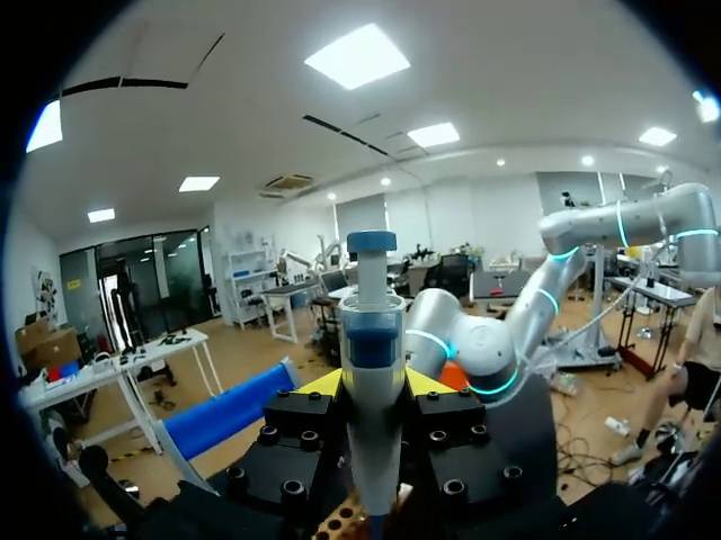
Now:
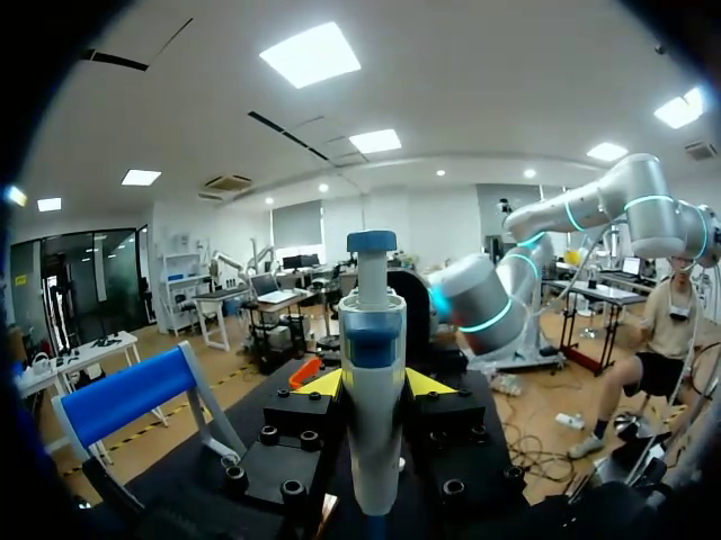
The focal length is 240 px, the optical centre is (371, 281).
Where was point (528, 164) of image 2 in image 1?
[586, 153]
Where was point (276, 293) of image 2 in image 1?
[346, 288]
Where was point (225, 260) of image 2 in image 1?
[294, 257]
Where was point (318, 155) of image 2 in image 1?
[377, 151]
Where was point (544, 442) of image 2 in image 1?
[591, 446]
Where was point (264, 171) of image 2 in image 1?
[324, 169]
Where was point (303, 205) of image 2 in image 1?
[367, 199]
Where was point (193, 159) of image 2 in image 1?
[251, 162]
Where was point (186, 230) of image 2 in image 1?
[249, 228]
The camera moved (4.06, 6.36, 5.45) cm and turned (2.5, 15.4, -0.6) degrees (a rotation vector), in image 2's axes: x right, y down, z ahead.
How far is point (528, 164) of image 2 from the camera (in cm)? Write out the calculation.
Match in image 1: (586, 153)
Lens distortion: too large to triangulate
Depth ≈ 310.8 cm
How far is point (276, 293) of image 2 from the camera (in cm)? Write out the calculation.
Match in image 1: (346, 288)
Lens distortion: small
With the camera's turn undone = (346, 288) rotated by (-2.5, -15.4, 0.6) degrees = (277, 299)
Parallax in y = 299 - 293 = 6 px, too small to triangulate
Depth ≈ 238.9 cm
